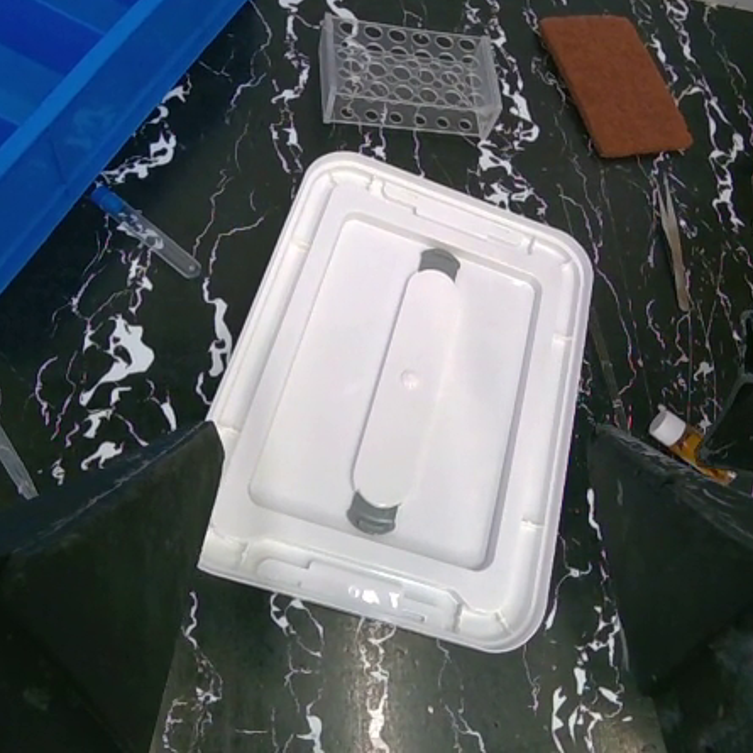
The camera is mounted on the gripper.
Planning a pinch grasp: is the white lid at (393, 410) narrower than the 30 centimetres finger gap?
Yes.
